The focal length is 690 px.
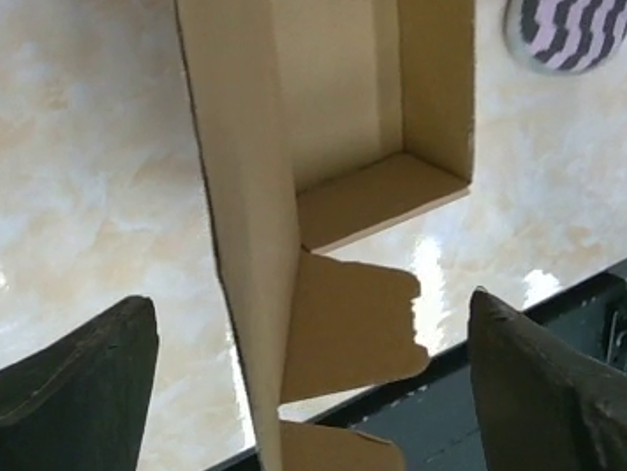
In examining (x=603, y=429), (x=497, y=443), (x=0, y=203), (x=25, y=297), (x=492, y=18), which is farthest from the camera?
(x=492, y=18)

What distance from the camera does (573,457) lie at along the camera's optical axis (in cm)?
9.0

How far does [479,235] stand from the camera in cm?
42.7

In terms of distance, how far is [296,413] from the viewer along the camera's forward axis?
399 mm

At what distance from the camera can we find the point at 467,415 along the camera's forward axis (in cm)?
48.6

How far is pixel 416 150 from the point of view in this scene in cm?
34.9

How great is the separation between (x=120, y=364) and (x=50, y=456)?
1.24 inches

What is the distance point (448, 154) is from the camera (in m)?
0.33

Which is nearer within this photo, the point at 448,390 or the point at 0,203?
the point at 0,203

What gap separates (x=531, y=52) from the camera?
15.23 inches

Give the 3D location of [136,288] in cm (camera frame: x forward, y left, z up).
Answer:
(31.1, 8.0, -2.4)

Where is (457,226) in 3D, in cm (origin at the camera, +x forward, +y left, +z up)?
(41.2, -8.6, 0.5)

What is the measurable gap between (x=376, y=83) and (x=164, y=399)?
7.43 inches

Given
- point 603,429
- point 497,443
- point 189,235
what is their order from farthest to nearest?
point 189,235 > point 497,443 > point 603,429

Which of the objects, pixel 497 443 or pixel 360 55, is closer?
pixel 497 443

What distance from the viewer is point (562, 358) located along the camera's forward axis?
105mm

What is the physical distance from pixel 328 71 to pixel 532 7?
5.23 inches

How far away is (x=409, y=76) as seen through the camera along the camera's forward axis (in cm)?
33.4

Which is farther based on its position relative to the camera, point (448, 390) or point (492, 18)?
point (448, 390)

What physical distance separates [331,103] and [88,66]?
11.7 cm

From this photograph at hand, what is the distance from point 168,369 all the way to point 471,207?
0.20 metres

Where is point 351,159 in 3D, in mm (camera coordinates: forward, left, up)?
(345, -19, 38)

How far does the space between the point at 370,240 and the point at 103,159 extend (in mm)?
157
